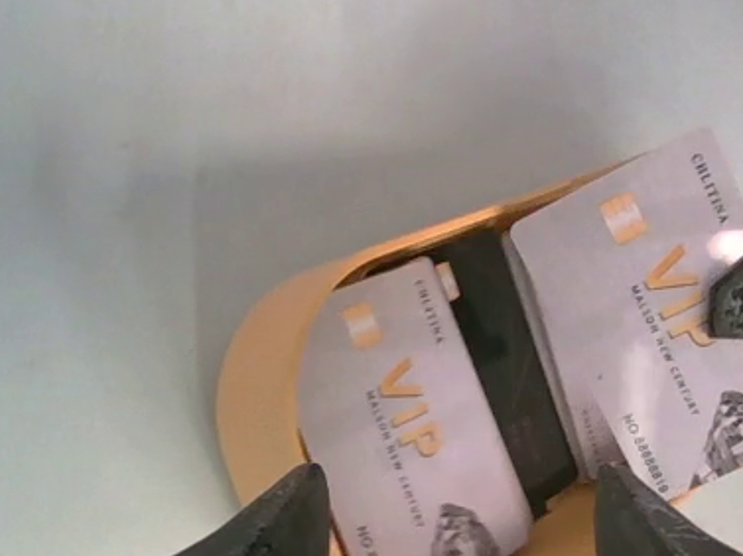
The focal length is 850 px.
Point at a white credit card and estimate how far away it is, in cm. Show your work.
Pixel: (700, 405)
Edge pixels: (595, 182), (724, 472)
Span in the image = √((724 - 595)² + (472 - 182)²) = 317 px
Physical span ≈ 8.1 cm
Depth = focal length · physical span / span in the image = 850 · 8.1 / 317 = 21.7 cm
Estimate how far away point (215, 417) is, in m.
0.205
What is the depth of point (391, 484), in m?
0.222
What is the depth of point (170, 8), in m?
0.207
